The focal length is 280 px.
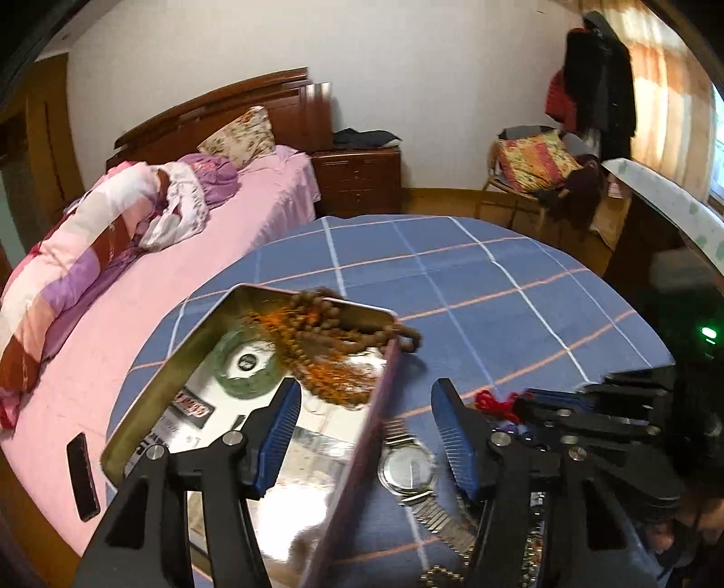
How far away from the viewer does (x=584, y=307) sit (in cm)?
24.2

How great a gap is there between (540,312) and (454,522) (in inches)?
8.51

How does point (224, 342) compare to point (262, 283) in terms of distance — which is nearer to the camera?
point (224, 342)

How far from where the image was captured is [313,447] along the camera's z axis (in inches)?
6.58

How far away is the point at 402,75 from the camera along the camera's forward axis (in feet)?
4.501

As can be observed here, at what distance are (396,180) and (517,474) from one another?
173.2 centimetres

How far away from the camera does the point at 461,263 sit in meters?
0.308

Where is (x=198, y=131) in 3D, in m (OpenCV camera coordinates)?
(-1.141, -1.242, 1.358)

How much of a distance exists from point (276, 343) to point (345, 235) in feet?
0.644

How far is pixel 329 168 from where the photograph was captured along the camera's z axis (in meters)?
1.510

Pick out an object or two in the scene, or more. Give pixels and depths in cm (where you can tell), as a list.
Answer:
- pink tin box [367, 448]
- black phone [84, 475]
- green jade ring [247, 367]
- silver watch [410, 466]: 15.2 cm

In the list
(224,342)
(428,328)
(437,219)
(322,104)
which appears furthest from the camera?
(322,104)

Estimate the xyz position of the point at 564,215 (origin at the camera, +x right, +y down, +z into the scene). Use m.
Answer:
(0.920, -0.445, 0.984)

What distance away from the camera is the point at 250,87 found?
126.2 cm

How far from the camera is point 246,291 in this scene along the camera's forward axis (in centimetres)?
22.9

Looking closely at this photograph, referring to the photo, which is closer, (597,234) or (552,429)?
(552,429)

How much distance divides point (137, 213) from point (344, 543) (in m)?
1.039

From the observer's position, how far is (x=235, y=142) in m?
1.283
